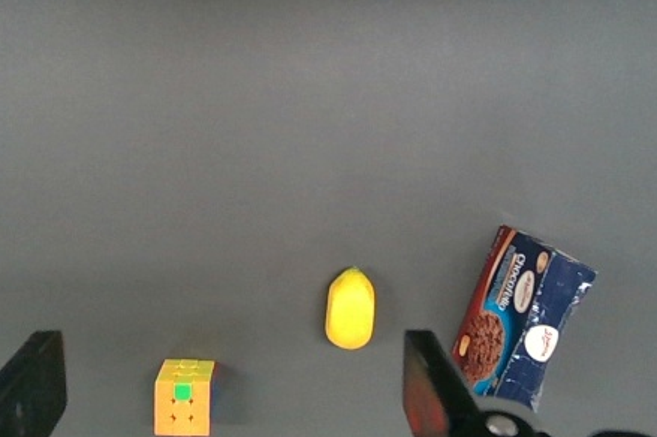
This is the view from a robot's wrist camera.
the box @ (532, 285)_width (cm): 8
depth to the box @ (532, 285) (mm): 533
